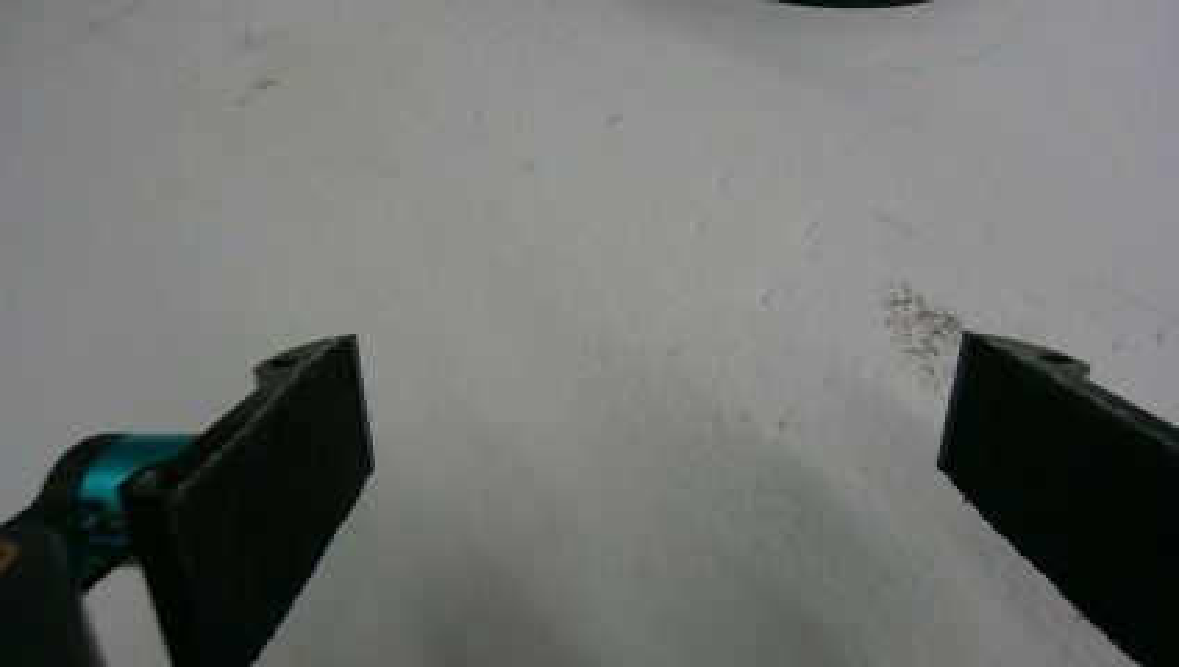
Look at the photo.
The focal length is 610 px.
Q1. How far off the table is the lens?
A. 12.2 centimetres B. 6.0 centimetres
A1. A

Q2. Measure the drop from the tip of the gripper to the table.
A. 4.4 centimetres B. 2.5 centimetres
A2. B

